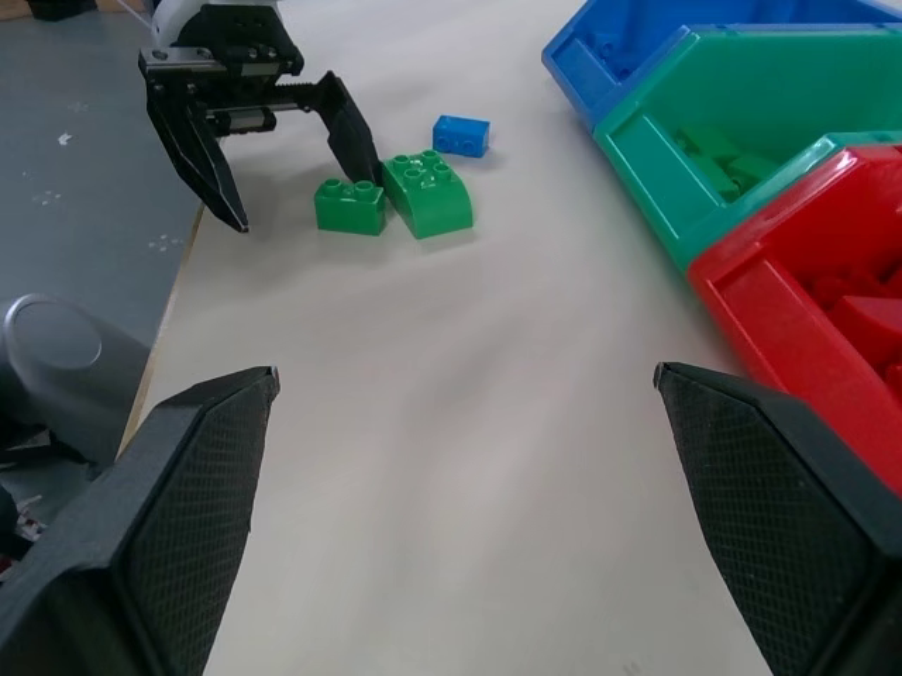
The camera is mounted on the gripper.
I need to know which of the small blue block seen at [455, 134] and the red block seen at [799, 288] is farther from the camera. the small blue block
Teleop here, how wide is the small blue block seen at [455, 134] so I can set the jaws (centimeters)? 2.1 cm
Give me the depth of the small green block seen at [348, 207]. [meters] 0.266 m
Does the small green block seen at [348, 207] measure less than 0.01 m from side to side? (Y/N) N
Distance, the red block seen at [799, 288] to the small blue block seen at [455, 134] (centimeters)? 20.5 cm
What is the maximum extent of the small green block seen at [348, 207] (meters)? 0.033 m
